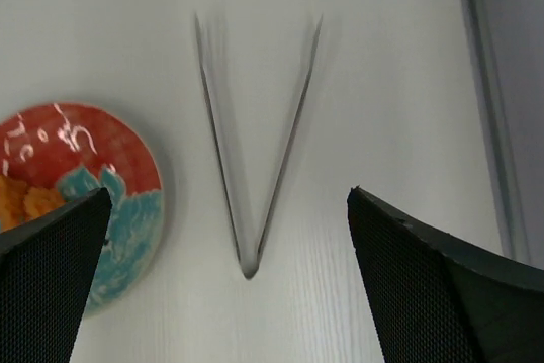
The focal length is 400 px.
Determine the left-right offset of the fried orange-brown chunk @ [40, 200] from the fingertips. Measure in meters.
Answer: 0.179 meters left, more or less.
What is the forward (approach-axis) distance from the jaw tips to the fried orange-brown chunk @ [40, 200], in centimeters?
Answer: Estimated 11.4 centimeters.
